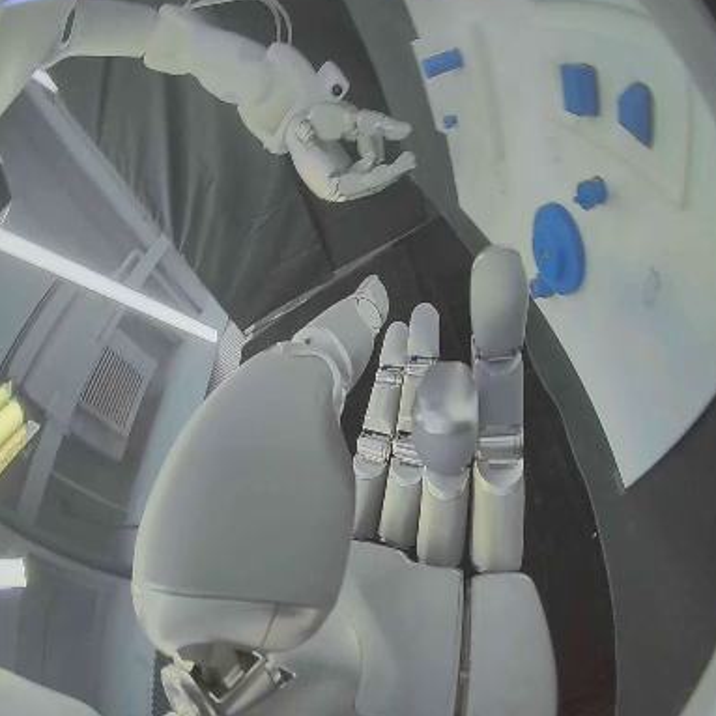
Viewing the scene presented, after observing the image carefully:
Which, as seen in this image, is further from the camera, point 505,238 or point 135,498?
point 135,498

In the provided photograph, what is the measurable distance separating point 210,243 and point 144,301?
1.856 ft

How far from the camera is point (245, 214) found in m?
1.112

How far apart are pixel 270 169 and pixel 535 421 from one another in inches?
51.51

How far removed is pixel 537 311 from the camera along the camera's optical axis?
26.2 cm

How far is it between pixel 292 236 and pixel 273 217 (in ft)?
0.395

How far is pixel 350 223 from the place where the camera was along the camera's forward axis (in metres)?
1.210

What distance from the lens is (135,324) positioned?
148.0 centimetres

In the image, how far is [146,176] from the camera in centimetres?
97.2

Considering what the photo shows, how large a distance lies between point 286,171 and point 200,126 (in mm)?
481

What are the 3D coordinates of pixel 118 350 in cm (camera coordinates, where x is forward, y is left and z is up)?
(134.5, 174.4, 9.9)

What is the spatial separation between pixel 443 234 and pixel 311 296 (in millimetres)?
738

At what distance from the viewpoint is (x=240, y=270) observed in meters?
1.269

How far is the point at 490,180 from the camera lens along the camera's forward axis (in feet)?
0.843

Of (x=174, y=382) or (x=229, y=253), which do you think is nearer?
(x=229, y=253)

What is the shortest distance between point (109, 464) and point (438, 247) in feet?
8.230

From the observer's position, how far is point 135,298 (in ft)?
3.826

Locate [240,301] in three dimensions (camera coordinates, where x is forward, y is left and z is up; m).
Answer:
(1.374, 0.680, 0.276)

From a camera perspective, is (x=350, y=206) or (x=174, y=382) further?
(x=174, y=382)

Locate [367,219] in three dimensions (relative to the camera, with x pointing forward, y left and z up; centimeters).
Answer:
(121.0, -5.4, 55.1)

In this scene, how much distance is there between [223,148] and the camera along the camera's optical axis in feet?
3.156

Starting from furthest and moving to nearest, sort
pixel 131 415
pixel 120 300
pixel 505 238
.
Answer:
pixel 131 415 > pixel 120 300 > pixel 505 238

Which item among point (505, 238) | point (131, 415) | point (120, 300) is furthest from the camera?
point (131, 415)
